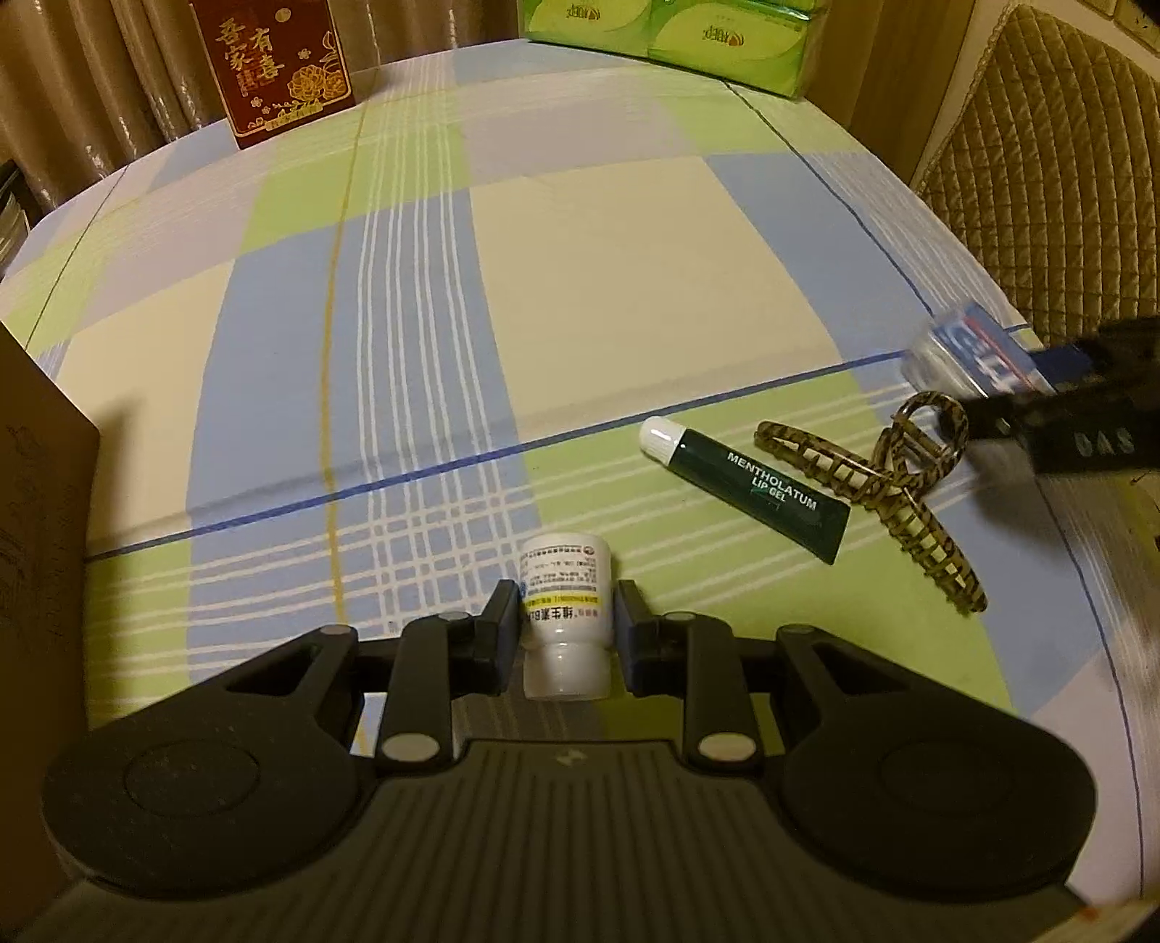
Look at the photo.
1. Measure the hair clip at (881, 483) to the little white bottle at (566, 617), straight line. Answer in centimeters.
Estimated: 12.8 centimeters.
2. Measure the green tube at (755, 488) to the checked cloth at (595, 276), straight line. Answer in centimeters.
Estimated: 13.0 centimeters.
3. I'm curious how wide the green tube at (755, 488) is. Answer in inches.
I'd estimate 0.7 inches.
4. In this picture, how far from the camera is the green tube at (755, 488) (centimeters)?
Roughly 18.5 centimeters.
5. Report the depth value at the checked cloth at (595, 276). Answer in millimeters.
About 250 millimeters.
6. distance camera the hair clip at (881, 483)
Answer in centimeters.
17.8 centimeters from the camera.
